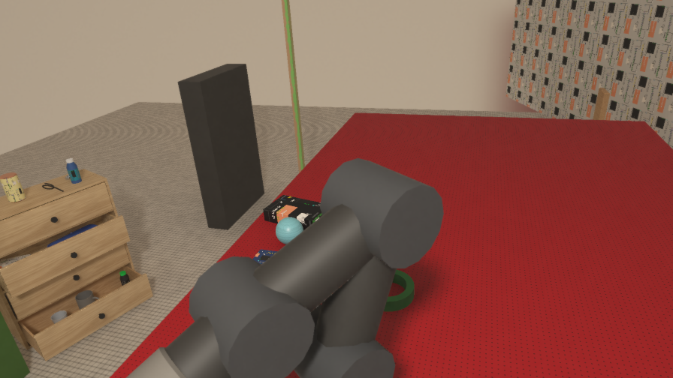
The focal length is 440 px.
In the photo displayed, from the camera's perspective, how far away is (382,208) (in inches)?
15.57

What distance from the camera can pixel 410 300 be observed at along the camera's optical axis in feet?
2.803

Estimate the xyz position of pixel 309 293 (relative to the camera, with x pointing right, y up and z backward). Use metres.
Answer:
(-0.024, -0.095, -0.403)

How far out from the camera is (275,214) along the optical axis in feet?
3.798

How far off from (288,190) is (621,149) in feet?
3.694

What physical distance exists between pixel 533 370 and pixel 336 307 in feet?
1.430

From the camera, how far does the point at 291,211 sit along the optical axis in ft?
3.773

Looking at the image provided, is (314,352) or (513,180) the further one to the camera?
(513,180)

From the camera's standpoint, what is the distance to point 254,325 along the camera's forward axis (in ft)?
1.194

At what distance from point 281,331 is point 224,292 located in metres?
0.061

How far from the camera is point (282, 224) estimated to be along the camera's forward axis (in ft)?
3.421

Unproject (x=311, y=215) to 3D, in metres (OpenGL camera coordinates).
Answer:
(-0.064, -0.068, -1.126)

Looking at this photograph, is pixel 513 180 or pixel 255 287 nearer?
pixel 255 287

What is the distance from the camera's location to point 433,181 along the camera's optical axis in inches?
53.09

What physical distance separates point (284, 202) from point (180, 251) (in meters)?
1.773

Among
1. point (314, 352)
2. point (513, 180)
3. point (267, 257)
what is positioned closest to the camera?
point (314, 352)

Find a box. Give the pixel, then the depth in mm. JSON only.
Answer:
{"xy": [293, 209], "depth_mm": 1161}

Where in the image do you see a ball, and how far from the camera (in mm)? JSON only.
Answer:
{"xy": [288, 229], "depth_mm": 1035}

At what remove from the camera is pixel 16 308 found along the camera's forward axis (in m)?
1.959
